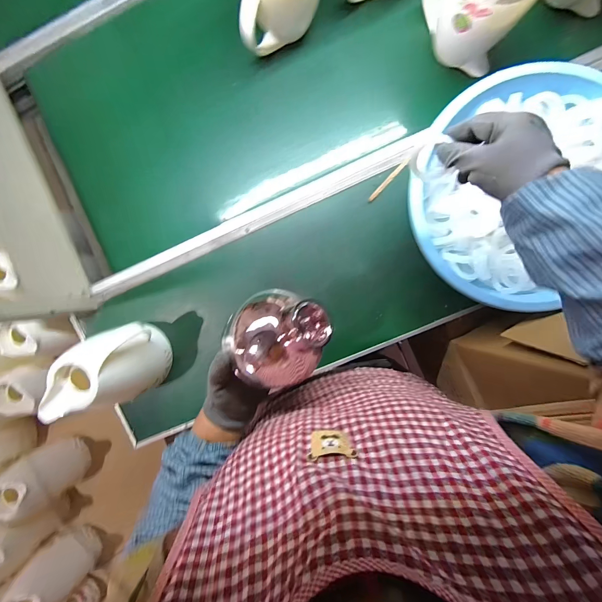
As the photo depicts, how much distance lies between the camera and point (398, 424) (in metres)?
0.292

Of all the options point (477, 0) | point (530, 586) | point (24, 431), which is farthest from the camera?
point (24, 431)

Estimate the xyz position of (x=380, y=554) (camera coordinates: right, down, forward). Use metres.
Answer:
(0.048, 0.154, 0.180)

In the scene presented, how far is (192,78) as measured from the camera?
0.668 meters

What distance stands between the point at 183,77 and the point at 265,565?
857mm

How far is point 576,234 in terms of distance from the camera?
270mm

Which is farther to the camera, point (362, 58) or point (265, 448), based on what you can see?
point (362, 58)

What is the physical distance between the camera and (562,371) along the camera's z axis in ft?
1.407

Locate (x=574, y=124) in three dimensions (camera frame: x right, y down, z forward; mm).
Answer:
(434, -280, 493)

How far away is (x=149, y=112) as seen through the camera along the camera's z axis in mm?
670

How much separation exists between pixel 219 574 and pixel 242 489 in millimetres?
65

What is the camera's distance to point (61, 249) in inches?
25.80

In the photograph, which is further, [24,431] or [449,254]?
[24,431]

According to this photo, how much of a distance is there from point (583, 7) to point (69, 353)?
1145 millimetres

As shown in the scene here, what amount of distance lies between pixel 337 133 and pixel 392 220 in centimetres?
34.9

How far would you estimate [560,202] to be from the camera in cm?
27.7

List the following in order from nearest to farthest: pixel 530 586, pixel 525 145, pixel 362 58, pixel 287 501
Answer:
pixel 530 586 < pixel 287 501 < pixel 525 145 < pixel 362 58

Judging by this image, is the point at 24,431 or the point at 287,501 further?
the point at 24,431

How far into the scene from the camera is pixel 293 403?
0.420 meters

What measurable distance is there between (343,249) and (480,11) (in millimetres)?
410

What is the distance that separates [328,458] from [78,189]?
784 millimetres

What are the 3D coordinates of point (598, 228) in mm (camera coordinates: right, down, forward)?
(252, -61, 263)

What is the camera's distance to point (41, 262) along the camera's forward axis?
642mm
